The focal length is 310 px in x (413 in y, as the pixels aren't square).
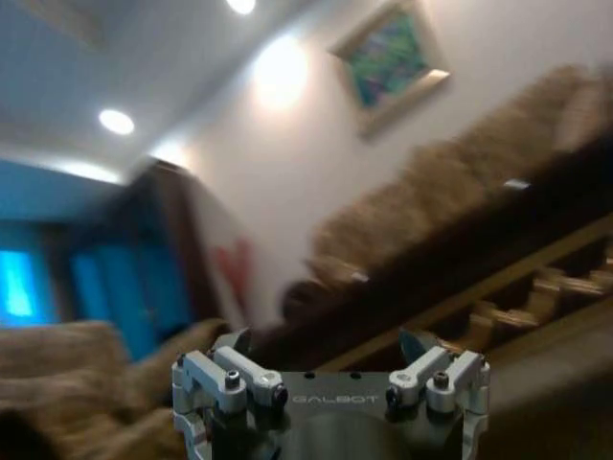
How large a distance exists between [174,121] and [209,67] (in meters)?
0.65

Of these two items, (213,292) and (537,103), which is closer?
(537,103)

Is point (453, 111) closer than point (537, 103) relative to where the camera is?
No

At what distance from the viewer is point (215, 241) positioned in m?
3.18

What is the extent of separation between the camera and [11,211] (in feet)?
10.06

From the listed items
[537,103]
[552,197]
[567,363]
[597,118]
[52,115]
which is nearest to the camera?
[552,197]

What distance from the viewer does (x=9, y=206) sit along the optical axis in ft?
9.82

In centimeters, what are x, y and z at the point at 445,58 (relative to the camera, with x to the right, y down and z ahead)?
(109.5, -106.1, 250.8)

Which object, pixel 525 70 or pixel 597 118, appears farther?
pixel 525 70

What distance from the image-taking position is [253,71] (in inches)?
121.99

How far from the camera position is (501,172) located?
80.70 inches

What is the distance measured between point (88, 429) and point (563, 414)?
1747 mm

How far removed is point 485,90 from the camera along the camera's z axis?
2.41 meters

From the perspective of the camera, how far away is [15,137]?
2.61 m

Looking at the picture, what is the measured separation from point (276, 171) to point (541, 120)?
81.33 inches

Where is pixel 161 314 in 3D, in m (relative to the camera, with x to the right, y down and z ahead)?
(-1.423, 0.579, 2.954)

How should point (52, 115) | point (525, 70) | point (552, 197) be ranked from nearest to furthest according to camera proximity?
point (552, 197) < point (525, 70) < point (52, 115)

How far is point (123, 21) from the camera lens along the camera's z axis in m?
2.34

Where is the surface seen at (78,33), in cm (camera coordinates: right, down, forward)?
(-169.4, -109.6, 225.0)

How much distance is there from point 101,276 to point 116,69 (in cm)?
159.1

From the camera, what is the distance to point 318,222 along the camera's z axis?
2.81 metres

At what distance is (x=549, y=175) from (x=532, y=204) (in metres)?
0.04

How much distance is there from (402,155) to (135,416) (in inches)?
89.80
